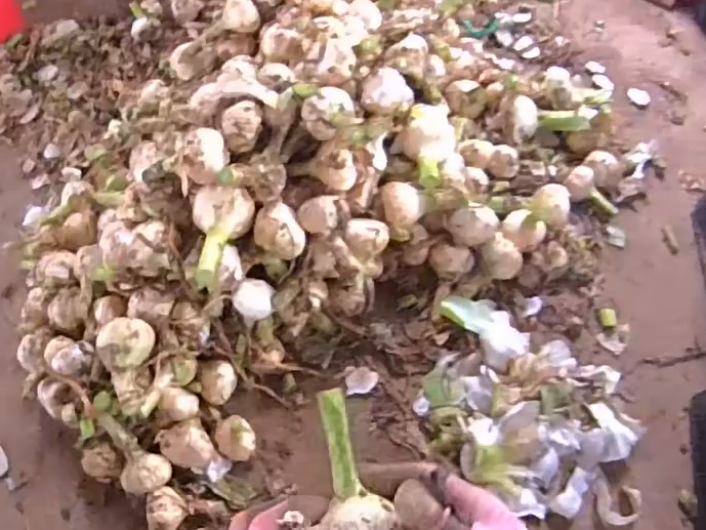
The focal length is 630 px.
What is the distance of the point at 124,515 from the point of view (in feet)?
2.23

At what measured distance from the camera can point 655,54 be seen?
42.12 inches

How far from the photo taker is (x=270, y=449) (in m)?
0.72

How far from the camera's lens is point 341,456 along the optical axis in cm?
34.6

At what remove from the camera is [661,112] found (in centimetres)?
97.8

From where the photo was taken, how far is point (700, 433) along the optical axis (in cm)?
69.3

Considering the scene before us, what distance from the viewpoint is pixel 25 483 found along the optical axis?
2.299 ft

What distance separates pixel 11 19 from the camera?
3.590 ft

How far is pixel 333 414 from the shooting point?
352mm
